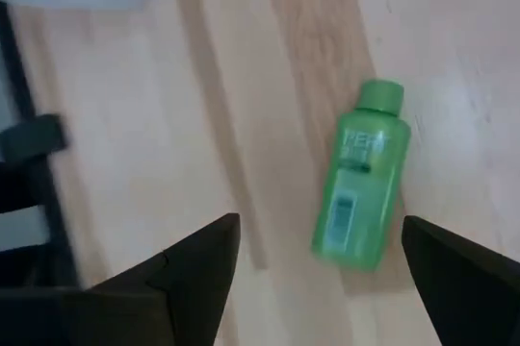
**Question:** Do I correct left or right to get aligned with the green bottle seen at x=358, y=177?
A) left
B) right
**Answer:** B) right

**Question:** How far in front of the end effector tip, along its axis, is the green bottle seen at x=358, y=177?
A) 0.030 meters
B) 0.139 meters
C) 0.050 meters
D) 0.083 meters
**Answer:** C) 0.050 meters

